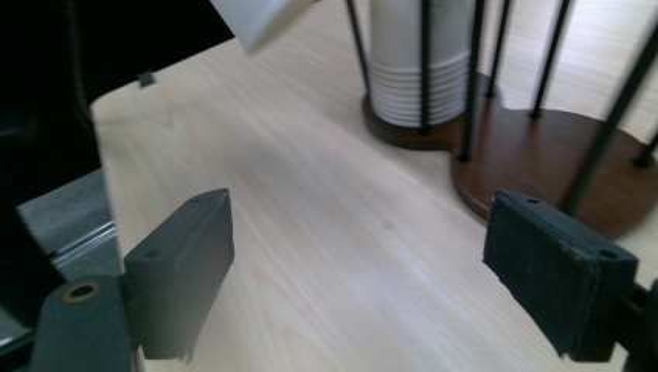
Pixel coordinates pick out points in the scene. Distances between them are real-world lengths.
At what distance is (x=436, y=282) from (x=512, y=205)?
0.107 m

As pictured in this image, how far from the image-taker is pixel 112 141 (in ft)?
1.126

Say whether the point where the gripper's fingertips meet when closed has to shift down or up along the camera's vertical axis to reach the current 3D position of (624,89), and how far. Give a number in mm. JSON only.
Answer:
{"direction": "up", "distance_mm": 39}

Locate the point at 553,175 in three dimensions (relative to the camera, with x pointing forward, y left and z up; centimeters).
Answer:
(19.0, -12.8, 0.5)

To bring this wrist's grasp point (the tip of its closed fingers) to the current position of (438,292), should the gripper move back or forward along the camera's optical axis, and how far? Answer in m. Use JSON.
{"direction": "forward", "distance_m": 0.055}

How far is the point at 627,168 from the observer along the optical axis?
0.184 m

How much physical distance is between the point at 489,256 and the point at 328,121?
222 mm

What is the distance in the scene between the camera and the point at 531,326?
0.148 m

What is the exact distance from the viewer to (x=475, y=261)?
175mm

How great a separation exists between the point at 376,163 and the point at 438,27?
0.094 m

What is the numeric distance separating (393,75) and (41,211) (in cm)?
176.5

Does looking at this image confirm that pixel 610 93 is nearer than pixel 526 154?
No

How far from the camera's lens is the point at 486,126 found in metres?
0.230

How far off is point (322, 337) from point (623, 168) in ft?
0.611

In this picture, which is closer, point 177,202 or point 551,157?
point 551,157

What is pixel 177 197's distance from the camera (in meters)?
0.259

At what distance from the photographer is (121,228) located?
0.810 feet

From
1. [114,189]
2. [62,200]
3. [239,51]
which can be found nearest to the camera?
[114,189]

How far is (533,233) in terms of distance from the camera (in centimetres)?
6.8

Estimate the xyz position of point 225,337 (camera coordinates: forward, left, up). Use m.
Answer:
(0.173, 0.053, -0.078)

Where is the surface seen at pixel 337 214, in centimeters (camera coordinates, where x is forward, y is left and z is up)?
(21.6, -0.6, -1.9)

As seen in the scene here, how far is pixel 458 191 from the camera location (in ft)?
0.665

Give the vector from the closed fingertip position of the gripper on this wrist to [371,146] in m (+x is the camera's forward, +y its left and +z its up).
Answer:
(0.143, -0.024, 0.036)

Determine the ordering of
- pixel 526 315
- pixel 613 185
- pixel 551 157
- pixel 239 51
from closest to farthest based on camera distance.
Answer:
pixel 526 315 < pixel 613 185 < pixel 551 157 < pixel 239 51

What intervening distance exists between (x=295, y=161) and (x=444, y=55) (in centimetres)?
12.7

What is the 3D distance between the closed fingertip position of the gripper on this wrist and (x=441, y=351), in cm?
8.7

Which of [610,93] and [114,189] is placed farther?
[114,189]
